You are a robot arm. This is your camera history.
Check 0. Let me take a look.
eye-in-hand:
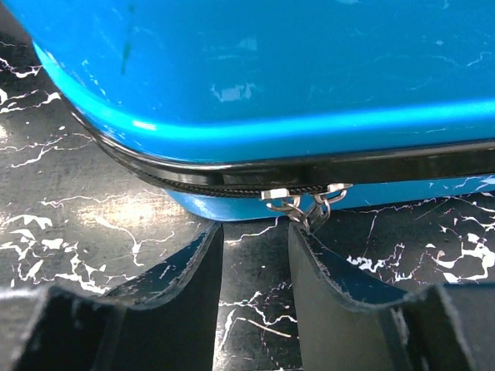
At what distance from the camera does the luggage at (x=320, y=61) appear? 73 mm from the camera.
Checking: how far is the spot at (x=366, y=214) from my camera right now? I'd say 228 mm.
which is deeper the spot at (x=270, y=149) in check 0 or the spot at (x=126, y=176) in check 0 The spot at (x=126, y=176) in check 0 is more distant.
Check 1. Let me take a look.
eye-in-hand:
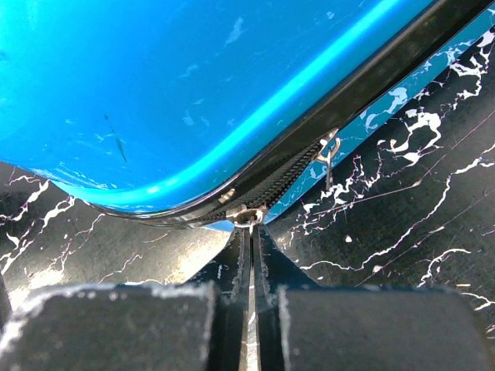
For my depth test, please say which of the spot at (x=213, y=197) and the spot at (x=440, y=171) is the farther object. My answer is the spot at (x=440, y=171).
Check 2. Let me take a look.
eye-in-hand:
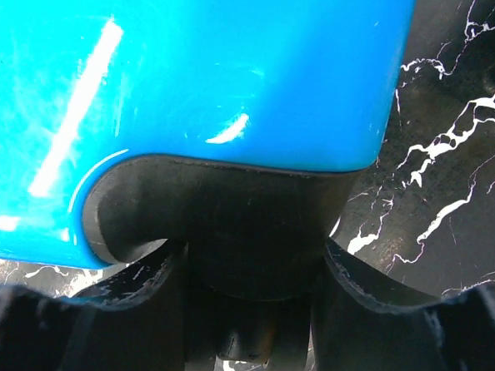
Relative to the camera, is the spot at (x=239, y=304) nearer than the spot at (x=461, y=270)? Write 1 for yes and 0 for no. 1
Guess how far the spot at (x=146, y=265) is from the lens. I'd estimate 94 mm.
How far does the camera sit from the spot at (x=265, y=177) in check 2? Maybe 101 mm.
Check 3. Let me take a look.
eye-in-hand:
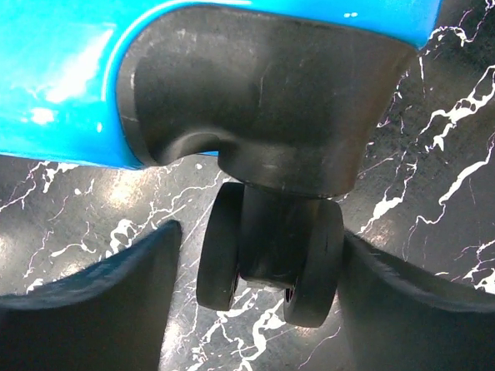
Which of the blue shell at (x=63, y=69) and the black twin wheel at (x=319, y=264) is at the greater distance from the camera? I'd go with the black twin wheel.
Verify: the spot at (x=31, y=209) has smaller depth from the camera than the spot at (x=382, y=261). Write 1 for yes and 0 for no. 0
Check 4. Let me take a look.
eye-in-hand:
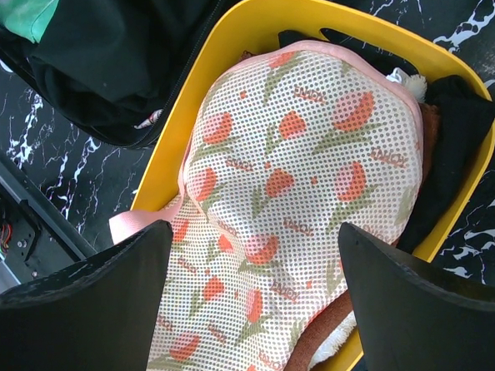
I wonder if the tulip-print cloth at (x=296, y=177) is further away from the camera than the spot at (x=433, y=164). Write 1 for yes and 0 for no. 1
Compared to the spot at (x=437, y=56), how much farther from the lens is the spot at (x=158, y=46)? Just about 76 mm.
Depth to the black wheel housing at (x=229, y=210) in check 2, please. 107 mm.
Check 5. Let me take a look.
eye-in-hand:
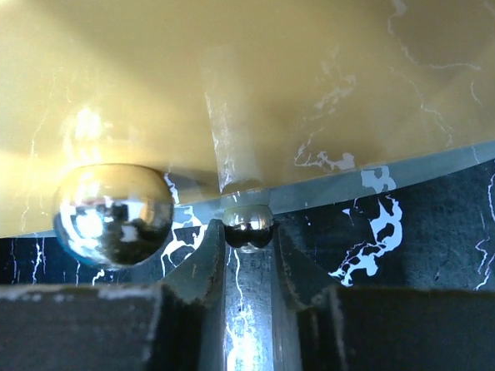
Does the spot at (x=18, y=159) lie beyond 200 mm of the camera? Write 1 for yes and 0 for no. 0
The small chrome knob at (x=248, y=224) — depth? Somewhere near 130 mm.
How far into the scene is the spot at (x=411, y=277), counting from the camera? Estimated at 163 mm.
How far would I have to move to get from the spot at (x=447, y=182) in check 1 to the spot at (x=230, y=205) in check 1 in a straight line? Estimated: 163 mm.
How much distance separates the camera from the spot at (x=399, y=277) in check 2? Its depth is about 270 mm.
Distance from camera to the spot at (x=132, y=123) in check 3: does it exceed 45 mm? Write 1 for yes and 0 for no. 1
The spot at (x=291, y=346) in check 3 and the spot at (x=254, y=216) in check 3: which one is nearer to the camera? The closer one is the spot at (x=254, y=216) in check 3.
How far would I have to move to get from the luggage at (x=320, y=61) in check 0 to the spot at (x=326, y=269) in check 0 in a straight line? Roughly 54 mm in a straight line.
